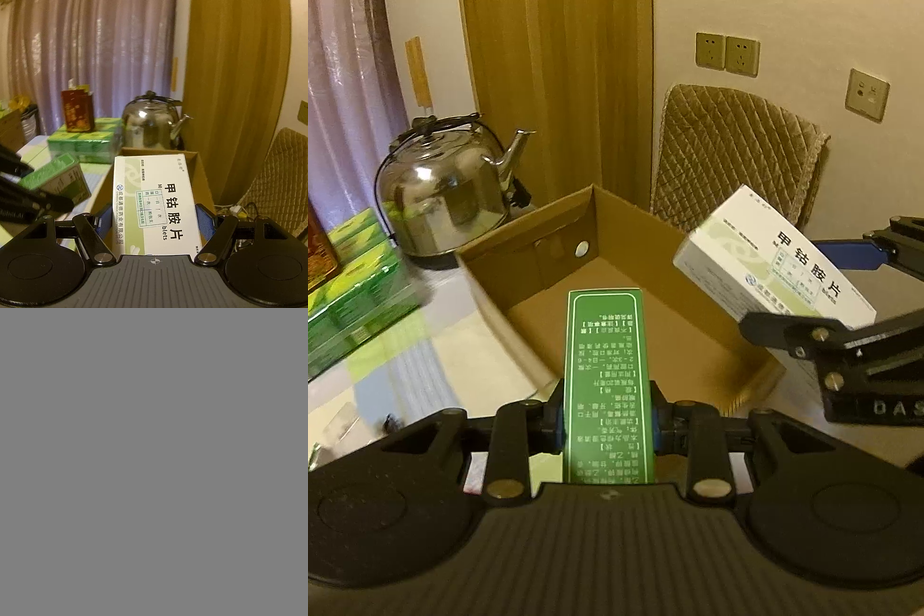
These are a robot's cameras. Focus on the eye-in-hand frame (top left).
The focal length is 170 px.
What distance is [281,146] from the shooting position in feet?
2.079

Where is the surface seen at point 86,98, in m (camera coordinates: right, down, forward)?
(-0.240, -0.198, 0.578)

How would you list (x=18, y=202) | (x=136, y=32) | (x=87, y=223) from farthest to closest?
(x=136, y=32) > (x=18, y=202) > (x=87, y=223)

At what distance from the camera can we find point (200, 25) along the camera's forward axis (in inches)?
22.27

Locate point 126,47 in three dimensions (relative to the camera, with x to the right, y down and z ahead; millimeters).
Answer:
(-241, -935, 1340)

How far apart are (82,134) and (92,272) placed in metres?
0.655

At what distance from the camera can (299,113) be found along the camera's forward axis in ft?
1.849

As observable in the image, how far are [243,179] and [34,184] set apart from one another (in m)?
1.004

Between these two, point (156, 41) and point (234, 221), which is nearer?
point (234, 221)

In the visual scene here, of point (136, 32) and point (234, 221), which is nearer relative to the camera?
point (234, 221)

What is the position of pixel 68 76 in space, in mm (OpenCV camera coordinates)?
(-781, -726, 1393)

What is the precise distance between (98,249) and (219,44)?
787 millimetres

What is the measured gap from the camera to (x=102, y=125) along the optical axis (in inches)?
28.02

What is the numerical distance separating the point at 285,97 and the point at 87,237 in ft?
3.125

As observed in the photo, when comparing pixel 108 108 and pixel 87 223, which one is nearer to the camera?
pixel 87 223

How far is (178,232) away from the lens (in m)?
0.119

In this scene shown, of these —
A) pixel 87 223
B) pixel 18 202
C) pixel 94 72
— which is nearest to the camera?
pixel 87 223

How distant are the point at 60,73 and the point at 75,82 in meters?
0.191

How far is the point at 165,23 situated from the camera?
3.931ft

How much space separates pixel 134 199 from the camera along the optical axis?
0.135 m

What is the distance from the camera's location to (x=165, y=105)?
64.2cm

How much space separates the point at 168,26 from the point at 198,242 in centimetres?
158.3

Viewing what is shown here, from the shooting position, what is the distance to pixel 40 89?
4.787 ft
